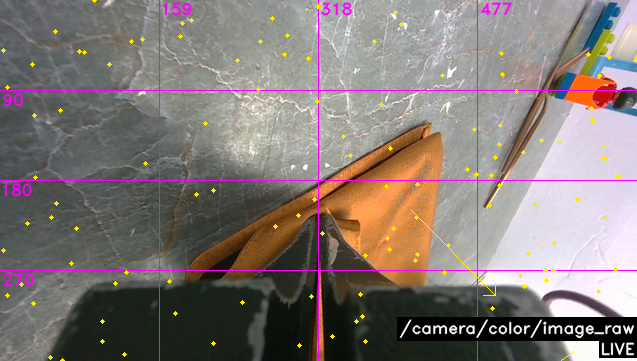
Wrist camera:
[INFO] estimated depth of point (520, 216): 73.0 cm
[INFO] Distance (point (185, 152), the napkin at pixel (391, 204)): 13.1 cm
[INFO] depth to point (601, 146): 63.1 cm
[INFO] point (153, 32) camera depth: 7.7 cm
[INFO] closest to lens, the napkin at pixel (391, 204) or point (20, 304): point (20, 304)
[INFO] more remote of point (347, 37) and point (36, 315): point (347, 37)
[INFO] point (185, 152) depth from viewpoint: 9.6 cm
